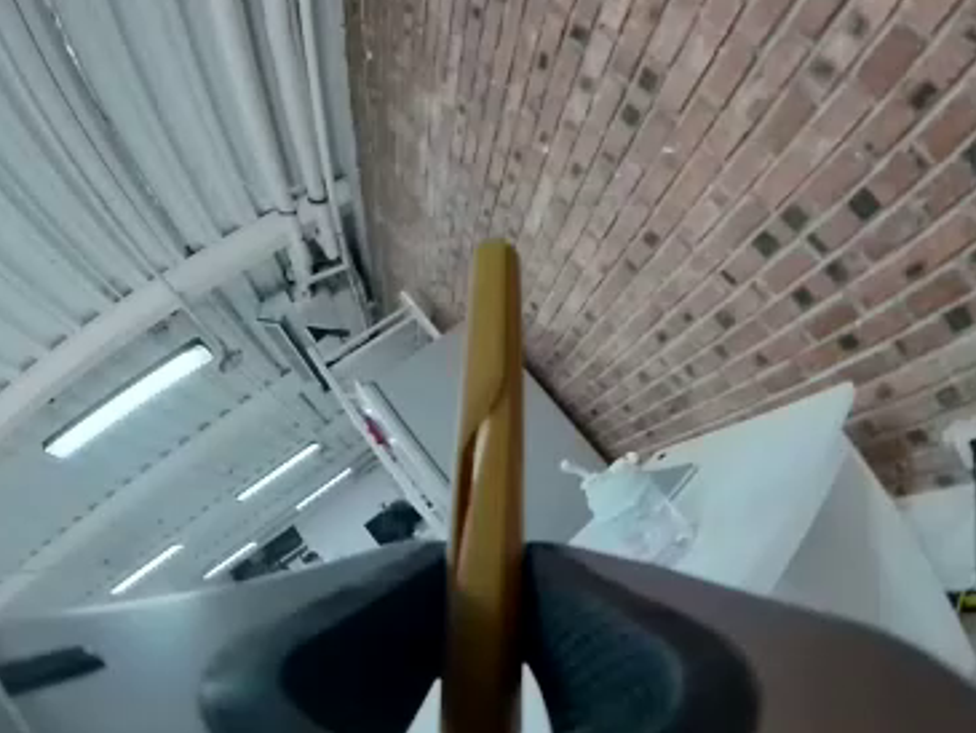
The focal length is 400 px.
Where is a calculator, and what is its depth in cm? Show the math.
Location: (485, 450)
Endpoints: (455, 491), (521, 493)
Span in pixels = sqrt((521 - 455)^2 + (493 - 491)^2) = 66 px
Real span: about 1.8 cm
Distance = focal length * real span / span in pixels = 400 * 1.8 / 66 = 10.9 cm
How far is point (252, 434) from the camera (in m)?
3.836
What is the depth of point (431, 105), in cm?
120.0
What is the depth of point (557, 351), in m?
1.451
